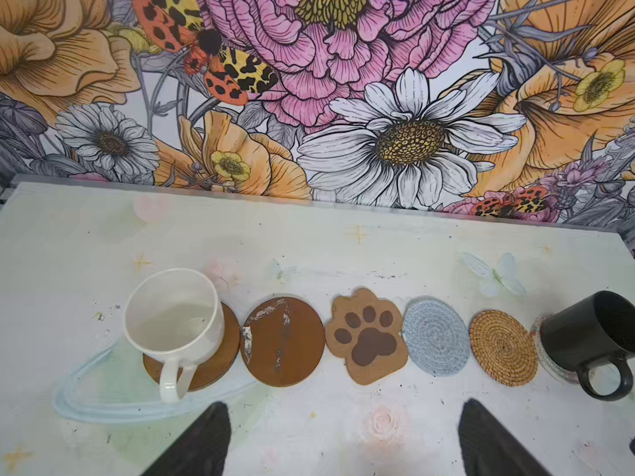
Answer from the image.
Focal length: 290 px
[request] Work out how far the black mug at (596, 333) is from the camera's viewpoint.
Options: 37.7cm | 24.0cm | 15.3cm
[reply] 37.7cm
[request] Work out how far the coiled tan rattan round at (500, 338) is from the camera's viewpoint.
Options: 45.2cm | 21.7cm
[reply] 45.2cm
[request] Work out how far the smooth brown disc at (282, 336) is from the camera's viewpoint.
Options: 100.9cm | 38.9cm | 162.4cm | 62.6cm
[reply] 38.9cm
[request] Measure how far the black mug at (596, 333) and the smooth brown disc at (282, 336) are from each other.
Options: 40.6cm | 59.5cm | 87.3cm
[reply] 40.6cm
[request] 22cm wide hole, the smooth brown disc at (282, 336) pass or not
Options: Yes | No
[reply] Yes
